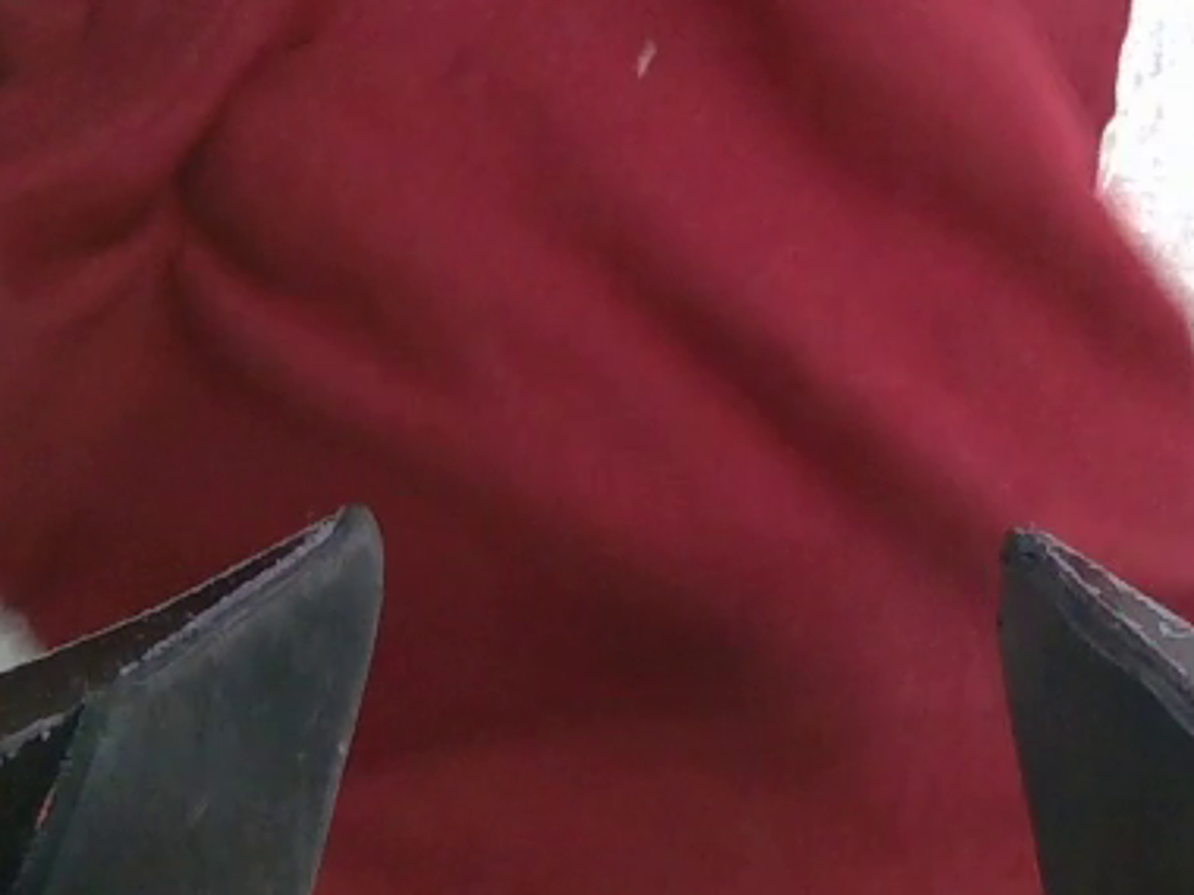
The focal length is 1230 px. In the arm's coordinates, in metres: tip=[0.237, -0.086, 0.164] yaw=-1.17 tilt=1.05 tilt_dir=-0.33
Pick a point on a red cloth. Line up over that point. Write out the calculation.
Red cloth: at (510, 95)
Spot straight below the gripper: (135, 394)
Error right in the picture ≈ 0.092 m
Error up in the picture ≈ 0.064 m
Picture right, in the arm's axes = (cos(yaw), sin(yaw)) = (cos(-1.17), sin(-1.17)) = (0.390, -0.921)
Picture up, in the arm's axes = (-sin(yaw), cos(yaw)) = (0.921, 0.390)
Move = error right × picture right + error up × picture up = 0.092 × (0.390, -0.921) + 0.064 × (0.921, 0.390) = (0.095, -0.060) m
New position = tip + move = (0.237, -0.086) + (0.095, -0.060) = (0.332, -0.146) m
Distance to move = √(0.095² + (-0.060)²) = 0.112 m
Already lined up (within 0.02 m)? 0.112 ≥ 0.02, so no
